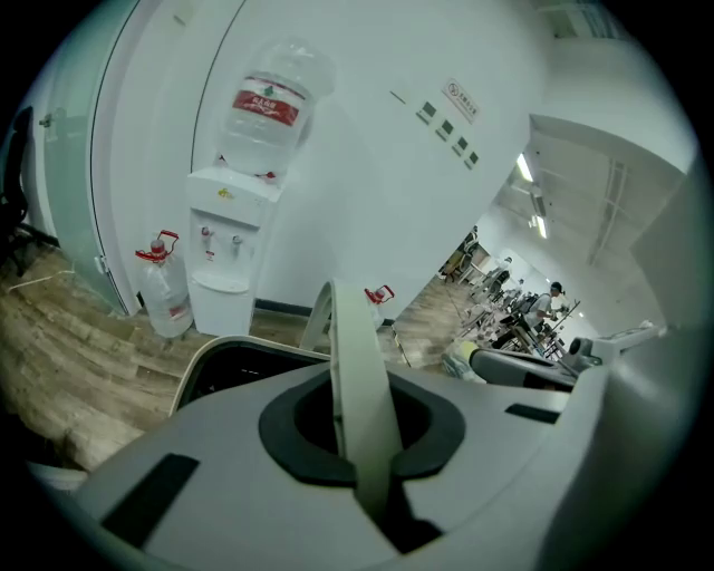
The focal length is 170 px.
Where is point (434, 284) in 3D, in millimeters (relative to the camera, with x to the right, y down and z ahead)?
(1585, 43, 3235)

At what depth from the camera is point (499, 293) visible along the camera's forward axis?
11.649 ft

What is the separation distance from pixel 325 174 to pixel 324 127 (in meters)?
0.19

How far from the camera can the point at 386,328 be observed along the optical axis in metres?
1.52

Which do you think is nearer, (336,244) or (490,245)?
(336,244)

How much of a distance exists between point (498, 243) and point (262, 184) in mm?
5974

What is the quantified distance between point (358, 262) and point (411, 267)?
15.31 inches

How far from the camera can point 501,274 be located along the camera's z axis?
3.69 metres

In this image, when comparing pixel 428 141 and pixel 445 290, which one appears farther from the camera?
pixel 445 290

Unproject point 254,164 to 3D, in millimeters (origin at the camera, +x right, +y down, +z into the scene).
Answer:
(-304, -355, 397)

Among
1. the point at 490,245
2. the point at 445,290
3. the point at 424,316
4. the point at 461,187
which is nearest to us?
the point at 461,187

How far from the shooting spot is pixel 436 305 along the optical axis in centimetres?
253.6

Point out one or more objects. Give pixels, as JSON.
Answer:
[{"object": "handle", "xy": [356, 367]}]

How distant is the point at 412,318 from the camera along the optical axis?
74.13 inches

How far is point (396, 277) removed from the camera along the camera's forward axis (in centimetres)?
115.4

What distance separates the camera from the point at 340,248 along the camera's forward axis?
2.941 feet

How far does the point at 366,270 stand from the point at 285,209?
22.94 inches

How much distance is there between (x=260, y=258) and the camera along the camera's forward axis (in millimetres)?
625
